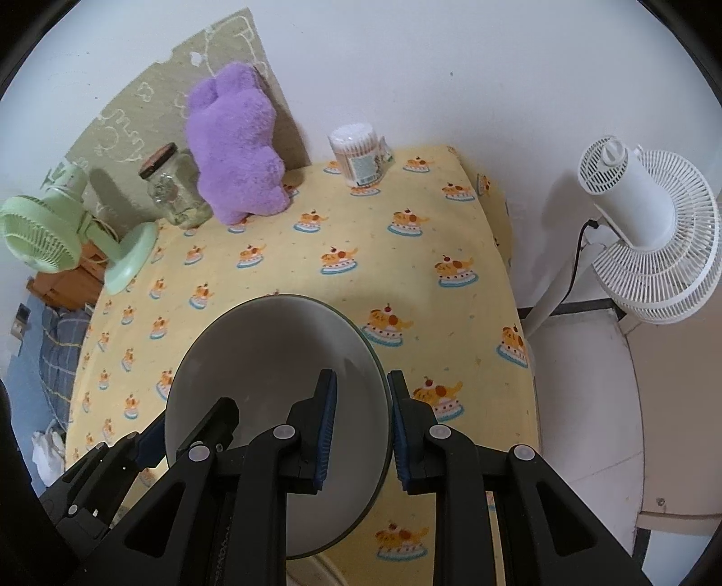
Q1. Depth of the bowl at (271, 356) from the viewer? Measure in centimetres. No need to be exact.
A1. 15 centimetres

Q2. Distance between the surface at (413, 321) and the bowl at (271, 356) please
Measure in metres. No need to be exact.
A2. 0.13 metres

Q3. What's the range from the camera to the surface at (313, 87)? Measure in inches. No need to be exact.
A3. 11 inches

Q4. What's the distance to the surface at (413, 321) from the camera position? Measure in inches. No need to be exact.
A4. 9 inches

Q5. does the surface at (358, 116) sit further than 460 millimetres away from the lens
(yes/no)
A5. No

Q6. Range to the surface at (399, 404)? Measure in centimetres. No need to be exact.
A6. 9 centimetres

